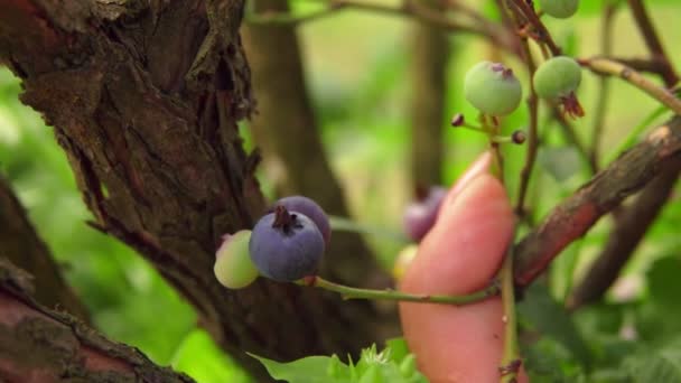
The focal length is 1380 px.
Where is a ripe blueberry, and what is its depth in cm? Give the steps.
Location: (286, 245)
Edges: (255, 224), (316, 267)
Size in the image = √((316 − 255)² + (267 − 224)²) = 75 px
True size ≈ 1.4 cm
Distance from the camera = focal length × true size ÷ size in the image = 1380 × 1.4 ÷ 75 = 25.8 cm
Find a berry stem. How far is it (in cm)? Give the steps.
Location: (399, 295)
Edges: (298, 283), (495, 295)
Size in the image = √((495 − 298)² + (295 − 283)²) = 197 px
True size ≈ 3.8 cm
Distance from the camera = focal length × true size ÷ size in the image = 1380 × 3.8 ÷ 197 = 26.6 cm
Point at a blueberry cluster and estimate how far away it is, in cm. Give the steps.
Location: (276, 245)
Edges: (216, 277), (327, 217)
Size in the image = √((327 − 216)² + (277 − 217)²) = 126 px
True size ≈ 2.3 cm
Distance from the camera = focal length × true size ÷ size in the image = 1380 × 2.3 ÷ 126 = 25.2 cm
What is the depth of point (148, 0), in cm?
25.5
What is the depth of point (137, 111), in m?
0.259
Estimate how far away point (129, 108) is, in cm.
25.8
